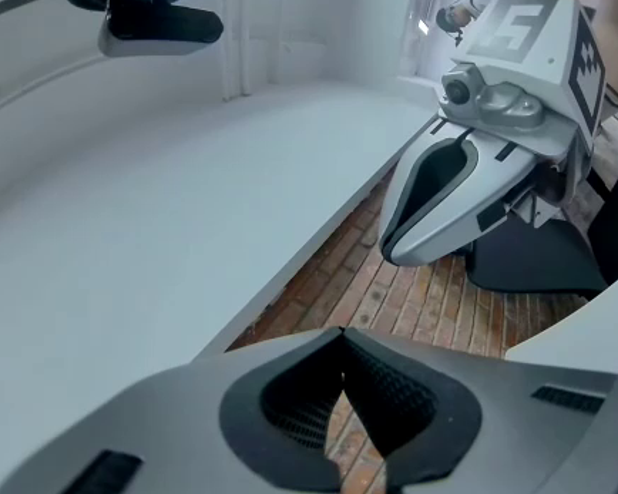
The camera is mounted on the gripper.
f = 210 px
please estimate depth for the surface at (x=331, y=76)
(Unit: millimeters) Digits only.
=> 2430
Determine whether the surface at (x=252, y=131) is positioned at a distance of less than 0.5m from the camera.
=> no
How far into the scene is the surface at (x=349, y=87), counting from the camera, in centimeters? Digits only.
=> 211.5
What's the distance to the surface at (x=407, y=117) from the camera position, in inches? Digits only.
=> 59.7
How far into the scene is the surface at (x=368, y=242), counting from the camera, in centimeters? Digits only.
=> 76.5
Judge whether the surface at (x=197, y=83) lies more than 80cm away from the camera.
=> yes
